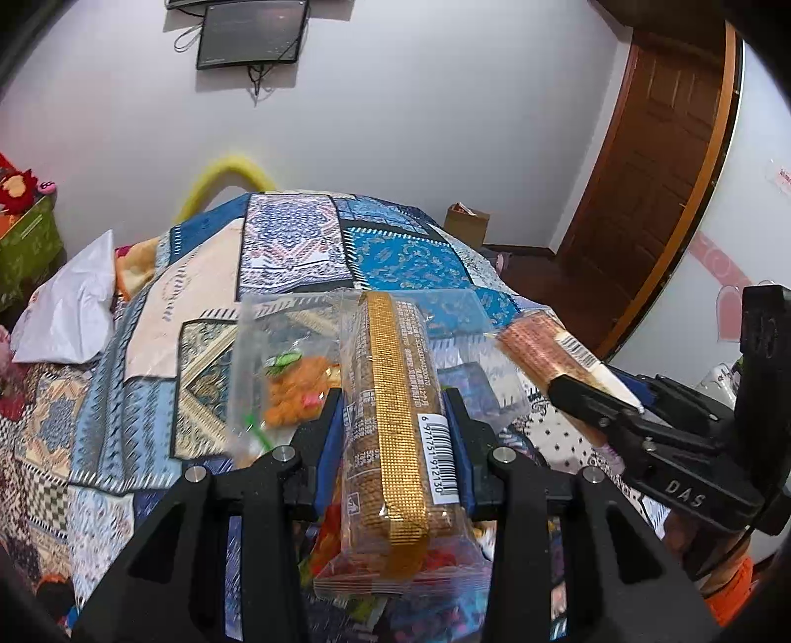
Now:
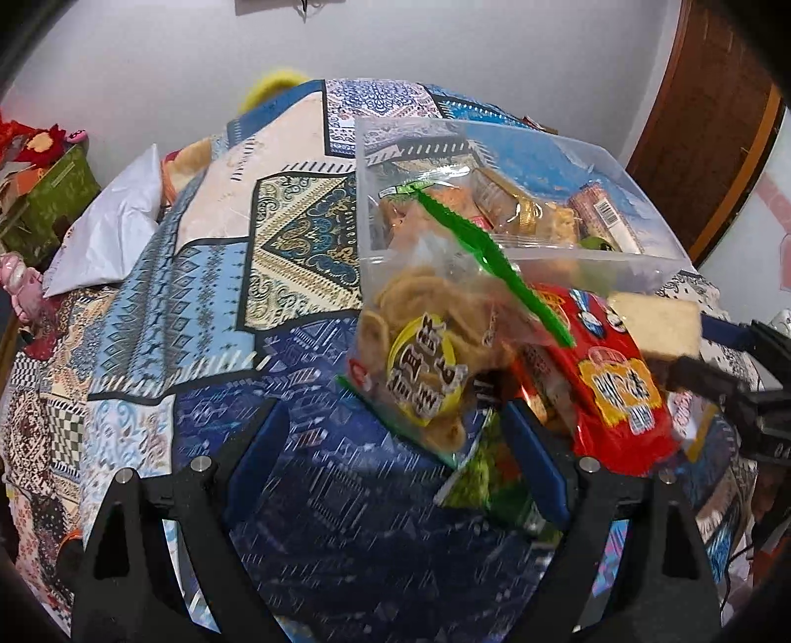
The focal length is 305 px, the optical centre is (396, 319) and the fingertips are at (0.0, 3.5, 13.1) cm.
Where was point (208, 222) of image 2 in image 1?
[147, 359]
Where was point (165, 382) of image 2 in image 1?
[125, 482]
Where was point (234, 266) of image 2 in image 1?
[166, 404]
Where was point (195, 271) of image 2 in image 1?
[139, 402]
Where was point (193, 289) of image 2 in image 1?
[139, 418]
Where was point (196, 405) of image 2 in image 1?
[148, 505]
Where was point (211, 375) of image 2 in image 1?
[156, 488]
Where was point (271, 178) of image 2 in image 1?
[192, 324]
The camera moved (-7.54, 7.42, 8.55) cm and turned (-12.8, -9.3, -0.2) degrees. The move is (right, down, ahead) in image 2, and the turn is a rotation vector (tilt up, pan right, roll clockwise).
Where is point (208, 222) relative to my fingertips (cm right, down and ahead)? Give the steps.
Match in image 1: (147, 359)
Lens distortion: too large to triangulate
Estimated depth ≈ 24.6 cm
Right of the camera ≈ -18.5 cm
Down from the camera ≈ -9.5 cm
From the fingertips = (right, down, depth) − fingertips = (-18.5, -9.5, 24.6) − (0.0, 3.5, 13.1) = (-18.5, -13.0, 11.5) cm
Would closing now pinch that exact spot? no
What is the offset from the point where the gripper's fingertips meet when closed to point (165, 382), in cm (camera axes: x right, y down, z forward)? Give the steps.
Match in image 1: (125, 482)
Lens distortion: too large to triangulate
Estimated depth ≈ 17.8 cm
Right of the camera ≈ -17.5 cm
Down from the camera ≈ 4.7 cm
From the fingertips = (right, down, depth) − fingertips = (-17.5, 4.7, 17.8) − (0.0, 3.5, 13.1) = (-17.5, 1.2, 4.7) cm
Would closing now pinch that exact spot? no
